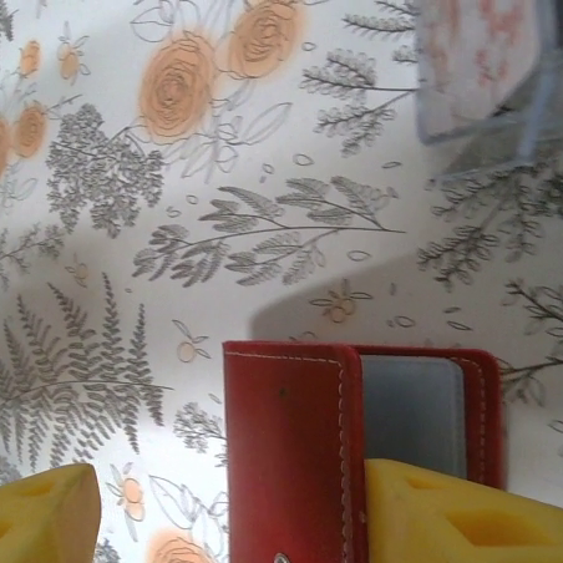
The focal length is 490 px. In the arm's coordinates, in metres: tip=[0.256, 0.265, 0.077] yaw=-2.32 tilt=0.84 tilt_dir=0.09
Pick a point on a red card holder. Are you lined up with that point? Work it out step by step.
Red card holder: pixel (292, 392)
Spot straight below the gripper: (286, 461)
Error right in the picture: about 0.001 m
Error up in the picture: about 0.015 m
Picture right, in the arm's axes = (cos(yaw), sin(yaw)) = (cos(-2.32), sin(-2.32)) = (-0.681, -0.732)
Picture up, in the arm's axes = (-sin(yaw), cos(yaw)) = (0.732, -0.681)
Move = error right * picture right + error up * picture up = 0.001 * (-0.681, -0.732) + 0.015 * (0.732, -0.681) = (0.010, -0.011) m
Target = tip + move = (0.256, 0.265) + (0.010, -0.011) = (0.266, 0.254) m
Length of the move = sqrt(0.010^2 + (-0.011)^2) = 0.015 m
Lined up (within 0.02 m)? 0.015 < 0.02, so yes
